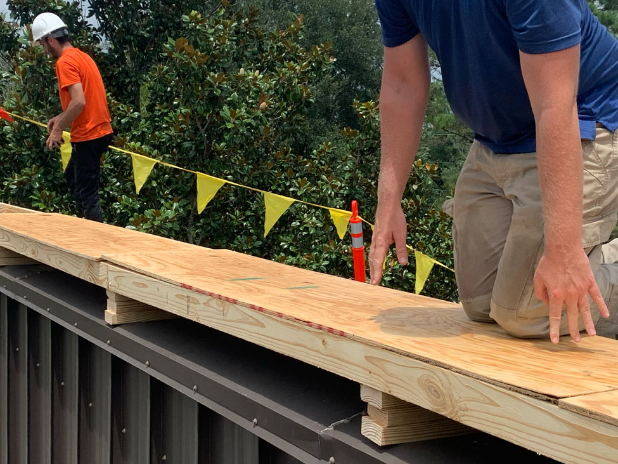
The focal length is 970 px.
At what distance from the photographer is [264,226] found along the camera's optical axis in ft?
40.4

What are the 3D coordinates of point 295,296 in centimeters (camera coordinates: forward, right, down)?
(308, -4, 20)

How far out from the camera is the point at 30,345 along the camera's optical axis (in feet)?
16.9

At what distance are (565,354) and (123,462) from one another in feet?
7.59

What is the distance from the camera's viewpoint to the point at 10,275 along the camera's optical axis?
17.6 feet

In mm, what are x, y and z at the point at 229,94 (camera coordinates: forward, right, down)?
(12224, -990, -1718)

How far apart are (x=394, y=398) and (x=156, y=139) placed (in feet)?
34.5

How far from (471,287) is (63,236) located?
2.65 metres

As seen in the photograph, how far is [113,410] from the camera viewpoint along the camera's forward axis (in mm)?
4044

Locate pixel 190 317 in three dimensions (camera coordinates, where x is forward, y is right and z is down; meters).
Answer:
(3.18, -0.38, 0.28)

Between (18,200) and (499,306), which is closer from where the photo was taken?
(499,306)

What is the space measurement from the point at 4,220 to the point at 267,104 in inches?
271

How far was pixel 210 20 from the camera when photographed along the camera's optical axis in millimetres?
12970

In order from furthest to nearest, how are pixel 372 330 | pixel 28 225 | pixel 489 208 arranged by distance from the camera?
pixel 28 225
pixel 489 208
pixel 372 330

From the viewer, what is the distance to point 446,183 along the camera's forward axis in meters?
22.8

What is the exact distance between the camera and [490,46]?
2570 millimetres

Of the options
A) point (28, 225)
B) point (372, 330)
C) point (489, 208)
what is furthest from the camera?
point (28, 225)

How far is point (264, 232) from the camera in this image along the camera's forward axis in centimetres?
1217

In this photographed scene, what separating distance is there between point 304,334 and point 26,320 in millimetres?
3055

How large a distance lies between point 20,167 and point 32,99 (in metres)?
1.21

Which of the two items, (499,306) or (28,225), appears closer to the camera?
(499,306)

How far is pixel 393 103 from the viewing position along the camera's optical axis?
3124mm
